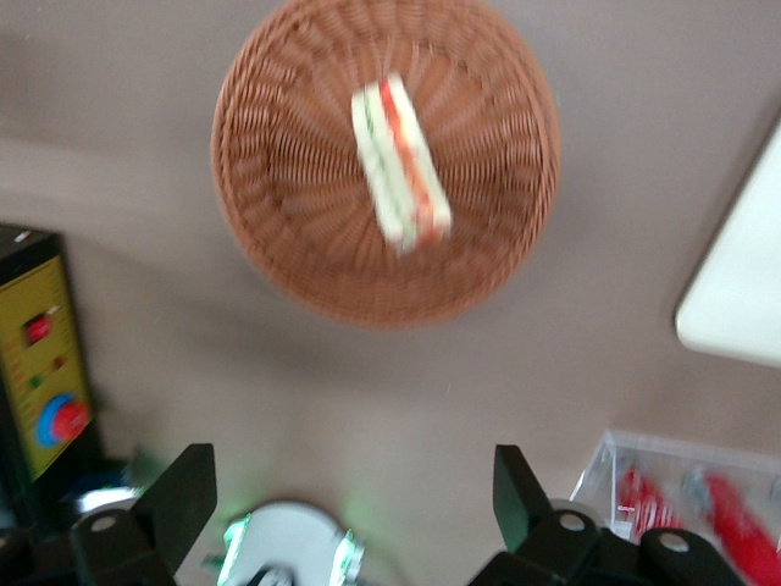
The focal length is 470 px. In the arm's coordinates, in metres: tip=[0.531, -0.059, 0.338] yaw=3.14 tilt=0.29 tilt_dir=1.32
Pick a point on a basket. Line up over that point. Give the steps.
Basket: pixel (280, 195)
Where the gripper would land: (395, 250)
Gap right in the picture ~ -0.119 m
Gap up in the picture ~ 0.012 m
Picture right, in the arm's axes = (cos(yaw), sin(yaw)) = (cos(3.14), sin(3.14)) = (-1.000, 0.002)
Picture up, in the arm's axes = (-sin(yaw), cos(yaw)) = (-0.002, -1.000)
Move = gap right * picture right + gap up * picture up = -0.119 * (-1.000, 0.002) + 0.012 * (-0.002, -1.000) = (0.119, -0.012) m
Goal = tip + move = (0.531, -0.059) + (0.119, -0.012) = (0.650, -0.071) m
Distance to move = sqrt(0.119**2 + (-0.012)**2) = 0.120 m
Lined up already (within 0.02 m)? 0.120 >= 0.02, so no
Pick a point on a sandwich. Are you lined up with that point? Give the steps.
Sandwich: pixel (400, 160)
Where the gripper would land: (395, 250)
Gap right in the picture ~ 0.003 m
Gap up in the picture ~ 0.058 m
Picture right, in the arm's axes = (cos(yaw), sin(yaw)) = (cos(3.14), sin(3.14)) = (-1.000, 0.002)
Picture up, in the arm's axes = (-sin(yaw), cos(yaw)) = (-0.002, -1.000)
Move = gap right * picture right + gap up * picture up = 0.003 * (-1.000, 0.002) + 0.058 * (-0.002, -1.000) = (-0.003, -0.058) m
Goal = tip + move = (0.531, -0.059) + (-0.003, -0.058) = (0.528, -0.117) m
Distance to move = sqrt((-0.003)**2 + (-0.058)**2) = 0.058 m
Lined up (within 0.02 m)? 0.058 >= 0.02, so no
